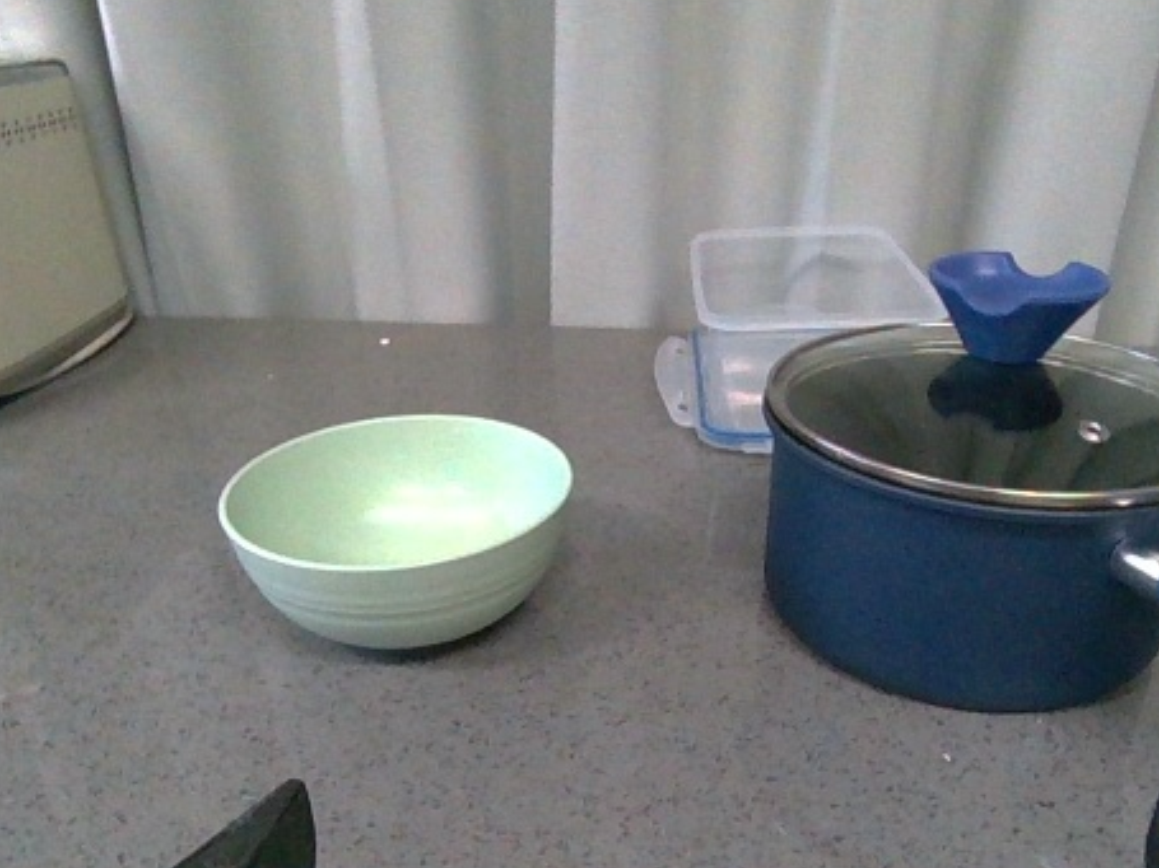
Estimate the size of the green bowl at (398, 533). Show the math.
Physical size: about 12.0 cm
Edge pixels: (225, 532), (559, 532)
Apparent size = 559 - 225 = 334 px
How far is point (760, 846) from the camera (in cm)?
30.2
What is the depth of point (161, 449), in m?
0.553
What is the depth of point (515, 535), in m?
0.351
